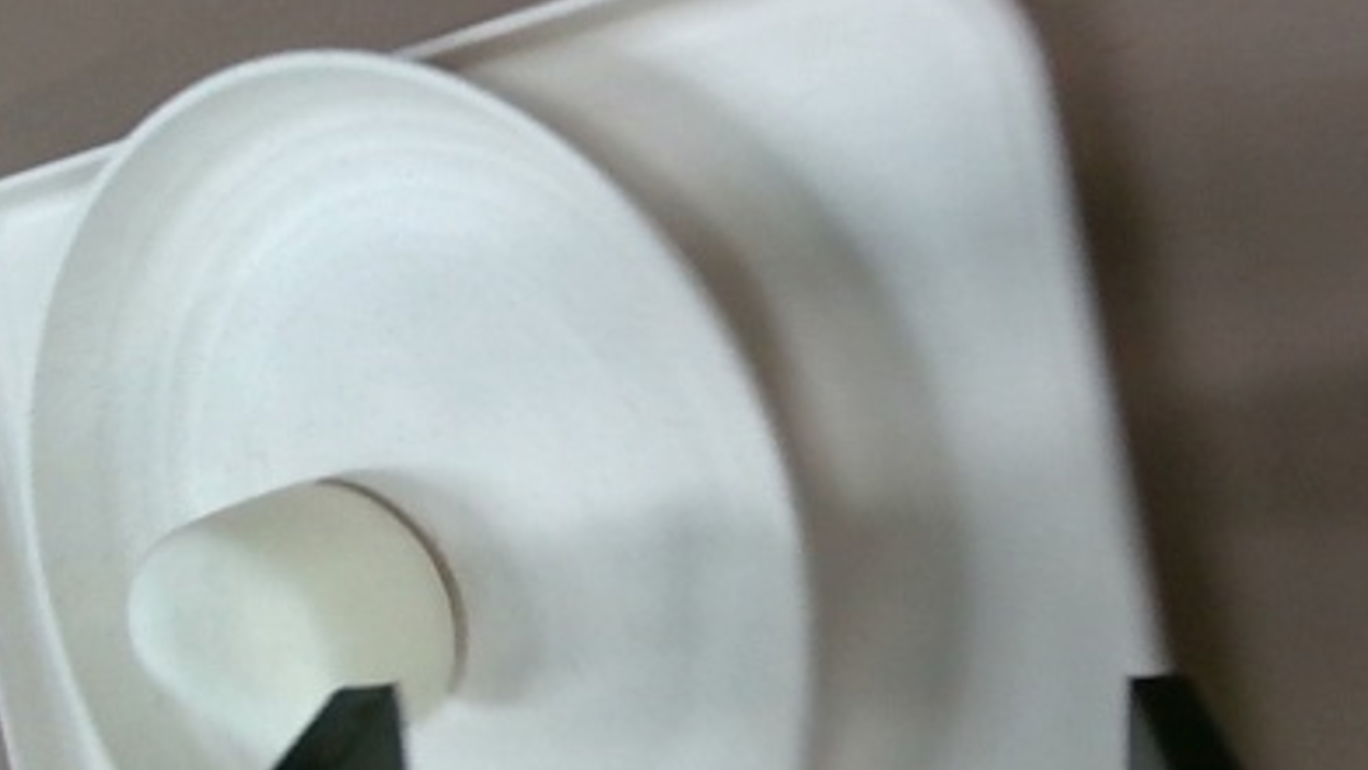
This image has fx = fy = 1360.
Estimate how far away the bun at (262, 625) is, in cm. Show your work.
True size ~ 6.2 cm
Endpoints: (140, 656), (449, 579)
Size in the image = sqrt((449 - 140)**2 + (656 - 579)**2) = 318 px
Depth = focal length * true size / size in the image = 1360 * 6.2 / 318 = 26.5 cm
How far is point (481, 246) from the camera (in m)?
0.270
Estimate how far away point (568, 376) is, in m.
0.264
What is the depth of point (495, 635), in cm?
28.0
